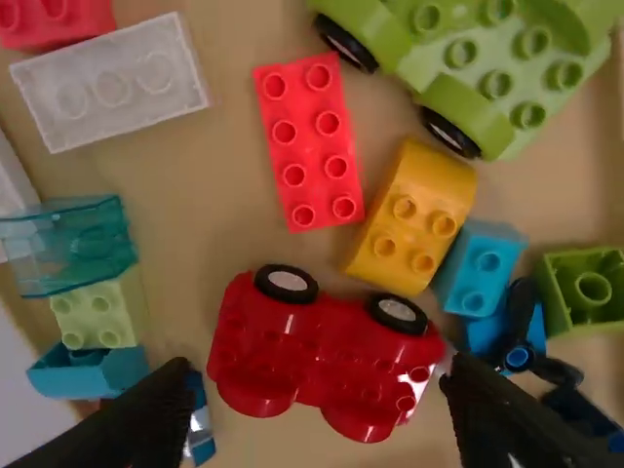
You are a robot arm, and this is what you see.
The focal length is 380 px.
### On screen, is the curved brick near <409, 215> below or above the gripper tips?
Above

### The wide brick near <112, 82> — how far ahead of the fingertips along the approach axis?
7.8 centimeters

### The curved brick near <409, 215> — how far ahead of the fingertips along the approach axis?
6.1 centimeters

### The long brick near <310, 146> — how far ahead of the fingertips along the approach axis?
7.4 centimeters

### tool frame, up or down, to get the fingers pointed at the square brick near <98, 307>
Down

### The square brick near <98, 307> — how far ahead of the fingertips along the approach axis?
6.1 centimeters

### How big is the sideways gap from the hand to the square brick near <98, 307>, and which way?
9.4 centimeters to the left

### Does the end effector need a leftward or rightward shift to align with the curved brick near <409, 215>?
Right

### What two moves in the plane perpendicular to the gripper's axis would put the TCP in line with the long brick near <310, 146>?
0.4 centimeters to the left / 4.0 centimeters up

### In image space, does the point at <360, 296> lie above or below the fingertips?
Above

